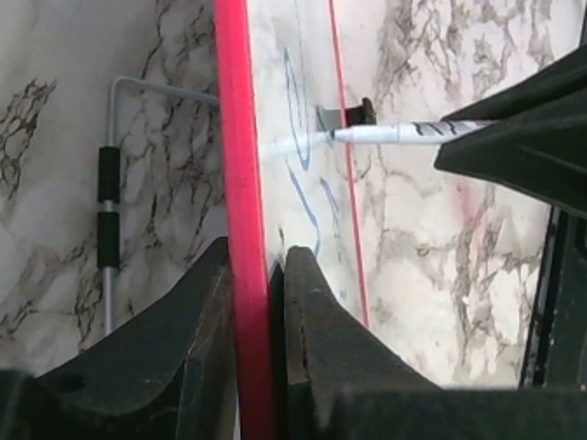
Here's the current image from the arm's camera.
distance from camera to the spot at pixel 54,14 - 330mm
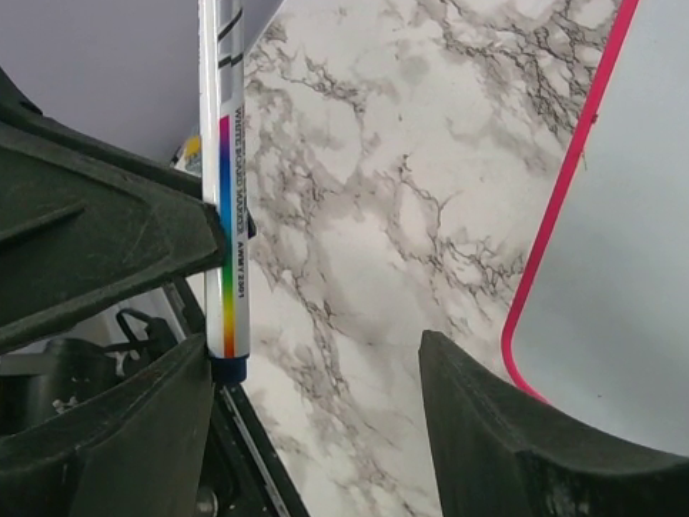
distance from camera to the spot at pixel 120,349 - 514mm
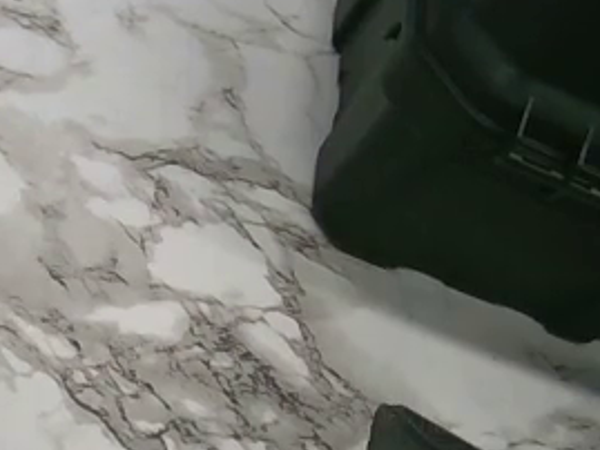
distance from camera to the spot at pixel 460,444 - 127mm
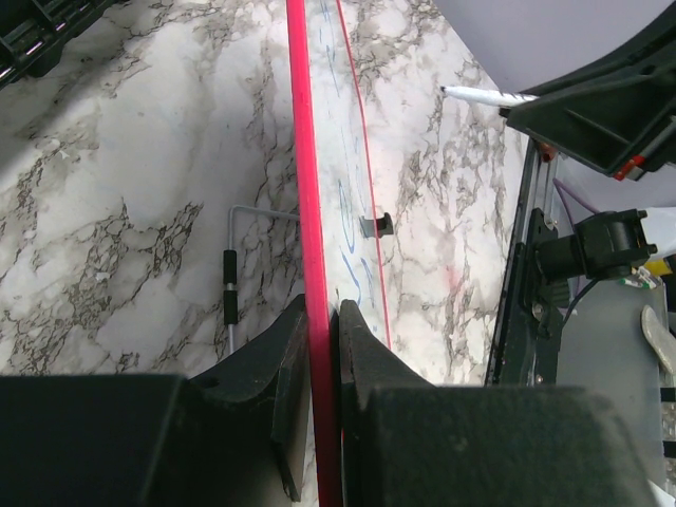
distance from camera to the spot at pixel 130,230 - 289mm
